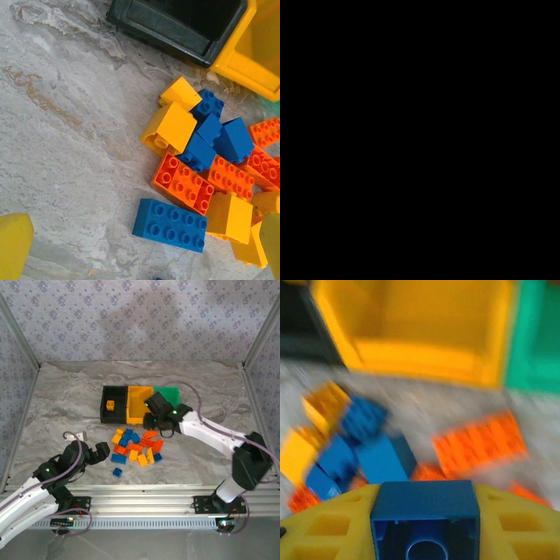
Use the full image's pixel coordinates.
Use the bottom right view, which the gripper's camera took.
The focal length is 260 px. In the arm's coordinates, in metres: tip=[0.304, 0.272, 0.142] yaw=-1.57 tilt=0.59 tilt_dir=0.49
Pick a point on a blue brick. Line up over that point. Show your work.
Blue brick: pixel (425, 516)
Going straight down, the gripper lands at: (426, 498)
Error right in the picture ≈ 0.007 m
Error up in the picture ≈ 0.003 m
Picture right, in the arm's axes = (cos(yaw), sin(yaw)) = (cos(-1.57), sin(-1.57)) = (0.001, -1.000)
Picture up, in the arm's axes = (-sin(yaw), cos(yaw)) = (1.000, 0.001)
Move = error right · picture right + error up · picture up = 0.007 · (0.001, -1.000) + 0.003 · (1.000, 0.001) = (0.003, -0.007) m
Goal = tip + move = (0.304, 0.272) + (0.003, -0.007) = (0.307, 0.265) m
Distance to move = √(0.003² + (-0.007)²) = 0.008 m
Lined up before the move (within 0.02 m)? 0.008 < 0.02, so yes
